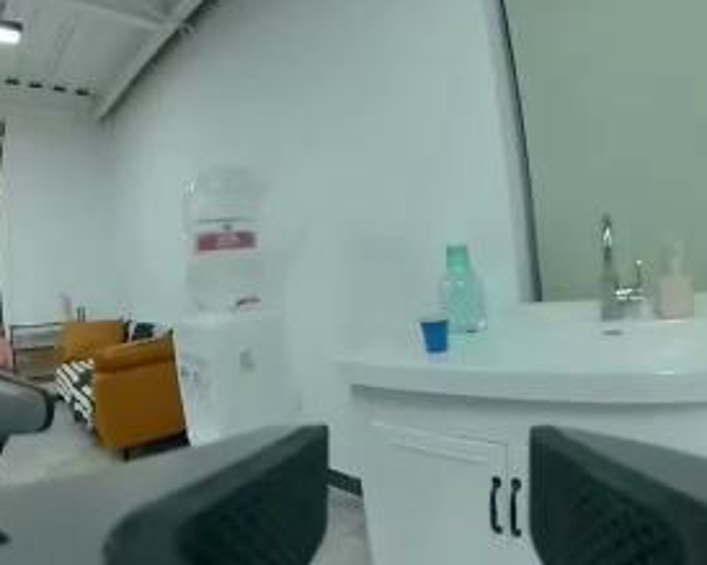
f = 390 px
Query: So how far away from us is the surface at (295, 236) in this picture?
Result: 5.6 ft
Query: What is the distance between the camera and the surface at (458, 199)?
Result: 3.8 ft
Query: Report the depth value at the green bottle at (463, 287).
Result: 3.3 ft
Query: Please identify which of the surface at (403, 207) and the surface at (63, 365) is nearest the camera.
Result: The surface at (403, 207)
